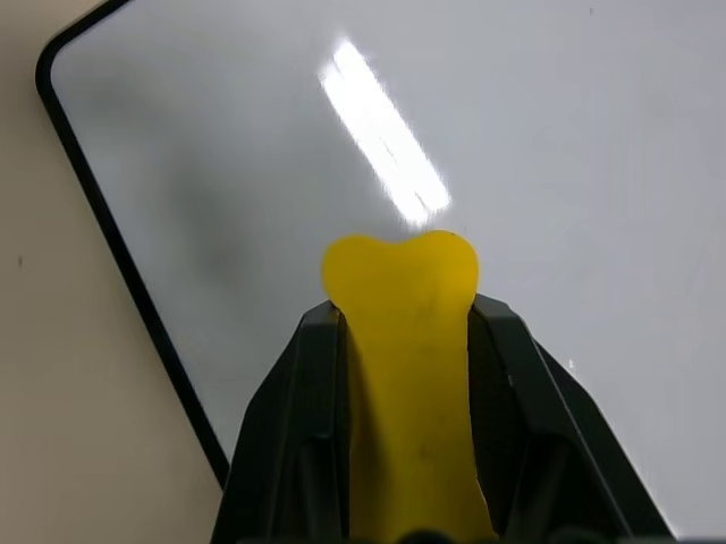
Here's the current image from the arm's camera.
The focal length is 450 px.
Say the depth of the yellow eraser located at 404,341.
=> 87 mm
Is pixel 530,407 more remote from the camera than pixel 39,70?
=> No
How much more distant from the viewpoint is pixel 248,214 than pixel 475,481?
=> 48 mm
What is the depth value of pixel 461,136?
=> 126 mm
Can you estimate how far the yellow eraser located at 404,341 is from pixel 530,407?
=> 29 mm
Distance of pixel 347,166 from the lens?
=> 129 mm
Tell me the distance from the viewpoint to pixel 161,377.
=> 125 mm
